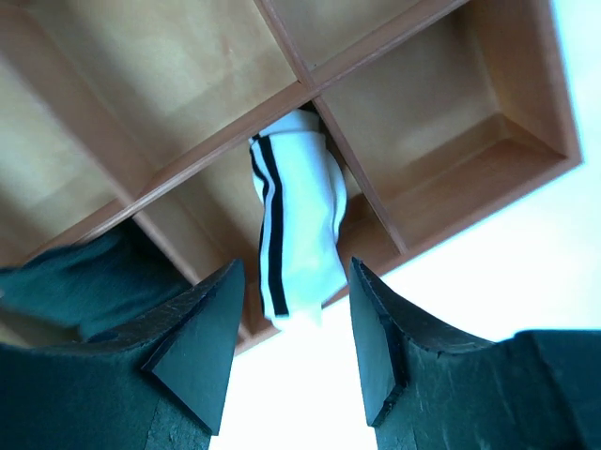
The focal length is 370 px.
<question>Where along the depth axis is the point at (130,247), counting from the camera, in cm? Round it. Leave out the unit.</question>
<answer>16</answer>
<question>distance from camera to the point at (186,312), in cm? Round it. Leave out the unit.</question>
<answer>9</answer>
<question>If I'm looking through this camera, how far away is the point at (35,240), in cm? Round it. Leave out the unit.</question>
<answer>19</answer>
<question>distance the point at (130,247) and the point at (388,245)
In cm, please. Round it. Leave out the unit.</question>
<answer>12</answer>
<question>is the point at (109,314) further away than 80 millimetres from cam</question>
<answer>Yes.</answer>
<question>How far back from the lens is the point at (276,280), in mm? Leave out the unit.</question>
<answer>164</answer>
